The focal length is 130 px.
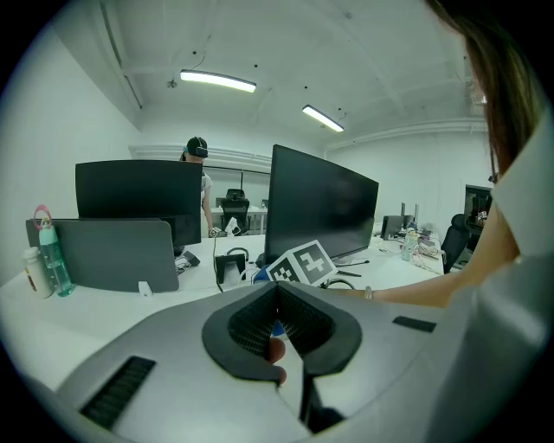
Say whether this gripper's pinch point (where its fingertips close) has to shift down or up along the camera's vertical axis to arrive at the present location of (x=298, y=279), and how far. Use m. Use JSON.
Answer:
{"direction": "down", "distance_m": 0.028}

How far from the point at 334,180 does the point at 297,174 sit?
0.155 metres

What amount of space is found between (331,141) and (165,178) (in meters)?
4.426

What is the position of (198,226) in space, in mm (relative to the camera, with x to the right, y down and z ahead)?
(-350, 26, 541)

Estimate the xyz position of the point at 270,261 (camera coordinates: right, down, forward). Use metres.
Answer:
(-0.015, 0.116, 0.356)

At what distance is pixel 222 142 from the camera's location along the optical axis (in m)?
2.550

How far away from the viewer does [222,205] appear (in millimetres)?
2283

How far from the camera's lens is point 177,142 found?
84.09 inches

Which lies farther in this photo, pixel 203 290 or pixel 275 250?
pixel 203 290

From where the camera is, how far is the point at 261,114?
266.8 cm

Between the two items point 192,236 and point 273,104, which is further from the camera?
point 273,104

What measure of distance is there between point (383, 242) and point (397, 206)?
2.220 metres

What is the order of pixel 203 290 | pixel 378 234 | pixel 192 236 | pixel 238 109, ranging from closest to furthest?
pixel 203 290 < pixel 192 236 < pixel 378 234 < pixel 238 109

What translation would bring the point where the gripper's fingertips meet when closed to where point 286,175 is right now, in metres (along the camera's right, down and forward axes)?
(0.018, -0.169, 0.212)

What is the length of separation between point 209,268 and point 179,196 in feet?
1.112

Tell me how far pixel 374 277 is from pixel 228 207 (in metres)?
2.320

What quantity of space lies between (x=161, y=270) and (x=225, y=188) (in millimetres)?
3232

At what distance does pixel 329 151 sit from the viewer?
376.0 centimetres

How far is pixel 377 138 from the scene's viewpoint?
236.8 cm

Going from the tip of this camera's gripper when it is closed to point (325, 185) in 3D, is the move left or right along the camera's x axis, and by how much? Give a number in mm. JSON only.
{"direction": "right", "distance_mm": 146}

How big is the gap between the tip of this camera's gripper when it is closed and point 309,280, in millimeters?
69

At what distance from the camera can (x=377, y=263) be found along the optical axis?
65.3 cm

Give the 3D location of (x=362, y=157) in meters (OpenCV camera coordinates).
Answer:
(2.278, -1.662, 2.898)

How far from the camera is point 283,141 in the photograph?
10.387 feet

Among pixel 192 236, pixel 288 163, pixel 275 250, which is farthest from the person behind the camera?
pixel 192 236

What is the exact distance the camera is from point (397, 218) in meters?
1.175
